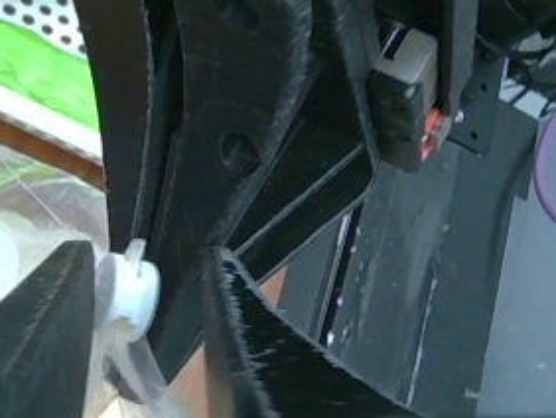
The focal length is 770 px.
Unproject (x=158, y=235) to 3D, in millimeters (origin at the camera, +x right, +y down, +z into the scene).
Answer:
(-25, 5, 157)

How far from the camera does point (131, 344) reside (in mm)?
166

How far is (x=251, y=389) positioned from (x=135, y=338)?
3.44 inches

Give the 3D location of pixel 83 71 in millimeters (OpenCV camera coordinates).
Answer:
(-101, -71, 386)

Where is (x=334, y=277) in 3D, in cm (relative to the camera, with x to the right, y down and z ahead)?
(3.3, 4.1, 49.2)

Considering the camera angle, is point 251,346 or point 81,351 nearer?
point 251,346

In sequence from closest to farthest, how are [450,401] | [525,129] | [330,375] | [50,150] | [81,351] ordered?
[330,375] → [81,351] → [50,150] → [450,401] → [525,129]

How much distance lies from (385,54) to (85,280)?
0.237 ft

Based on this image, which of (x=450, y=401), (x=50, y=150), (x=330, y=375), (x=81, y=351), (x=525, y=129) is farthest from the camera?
(x=525, y=129)

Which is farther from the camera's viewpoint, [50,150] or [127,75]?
[50,150]

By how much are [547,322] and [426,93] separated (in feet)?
1.442

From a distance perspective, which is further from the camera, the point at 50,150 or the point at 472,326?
the point at 472,326

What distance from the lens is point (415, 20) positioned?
14.9 cm

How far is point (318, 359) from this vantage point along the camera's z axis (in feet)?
0.309

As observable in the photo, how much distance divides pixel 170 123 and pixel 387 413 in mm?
85

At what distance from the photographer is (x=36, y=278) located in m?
0.119

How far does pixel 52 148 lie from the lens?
41.2 cm

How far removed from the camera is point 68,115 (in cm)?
37.6

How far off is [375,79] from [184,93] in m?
0.041

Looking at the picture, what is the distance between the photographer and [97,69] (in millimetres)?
144

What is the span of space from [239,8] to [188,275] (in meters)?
0.066

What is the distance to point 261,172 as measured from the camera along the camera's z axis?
142mm

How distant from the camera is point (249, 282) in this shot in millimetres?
124
